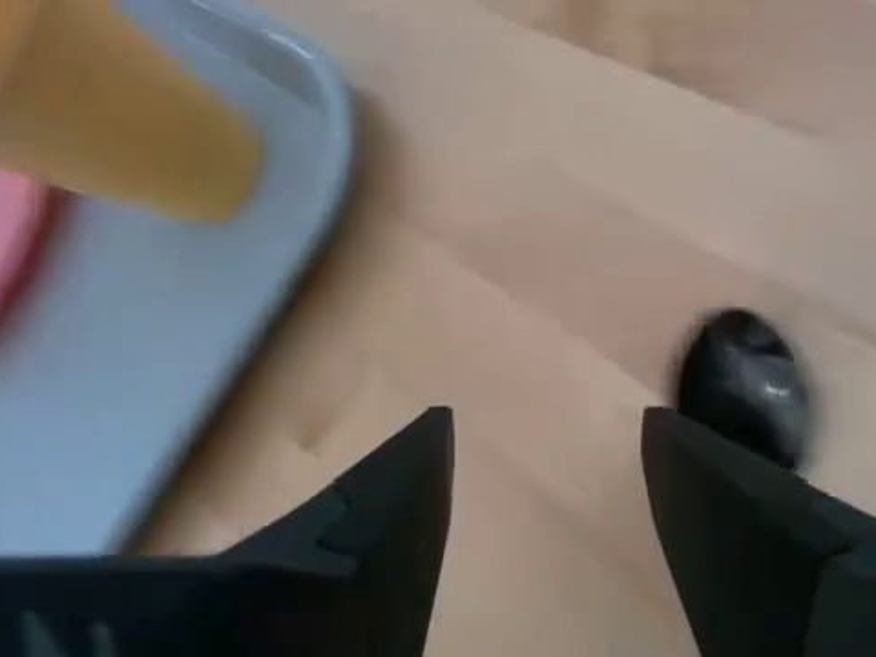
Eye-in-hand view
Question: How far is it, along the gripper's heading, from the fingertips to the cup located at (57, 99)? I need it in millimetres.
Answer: About 102 millimetres, forward only.

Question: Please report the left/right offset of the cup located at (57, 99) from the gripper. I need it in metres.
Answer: It comes to 0.151 metres left.

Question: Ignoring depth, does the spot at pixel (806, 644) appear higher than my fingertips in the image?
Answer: No.

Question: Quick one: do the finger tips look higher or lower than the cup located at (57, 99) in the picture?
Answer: The finger tips are lower in the picture.

